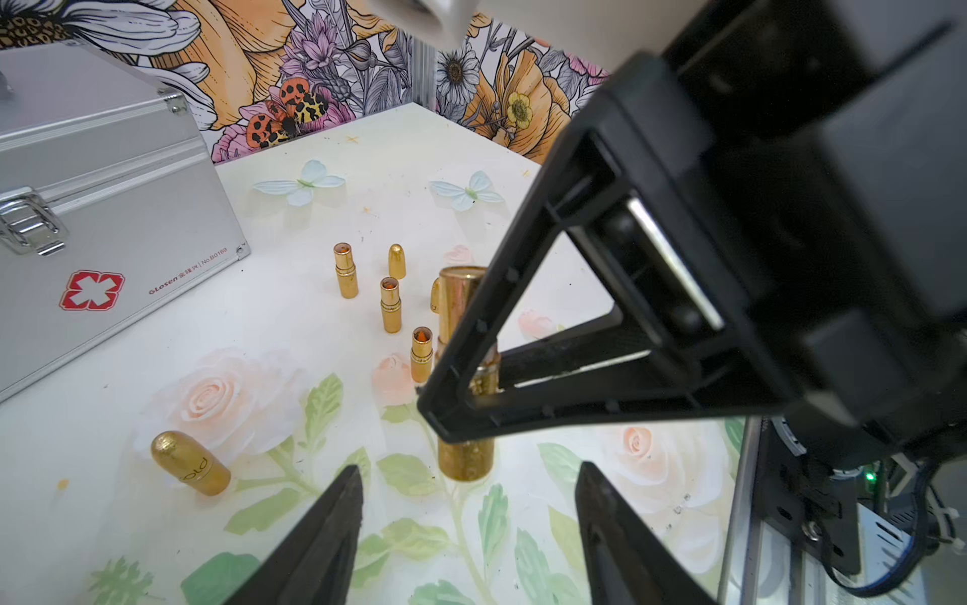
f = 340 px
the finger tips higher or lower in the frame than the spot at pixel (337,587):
higher
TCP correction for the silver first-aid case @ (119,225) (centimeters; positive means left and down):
[28.9, -0.8]
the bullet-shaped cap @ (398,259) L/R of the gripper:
left
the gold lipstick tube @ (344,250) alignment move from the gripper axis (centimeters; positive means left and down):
[12.9, 3.1]
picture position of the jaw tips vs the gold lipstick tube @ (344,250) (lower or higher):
lower
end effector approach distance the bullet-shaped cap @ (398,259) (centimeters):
29.5
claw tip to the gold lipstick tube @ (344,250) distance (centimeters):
29.0
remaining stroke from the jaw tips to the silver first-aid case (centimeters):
20.8
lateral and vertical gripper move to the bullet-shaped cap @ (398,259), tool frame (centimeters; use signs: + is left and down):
[8.5, 5.4]
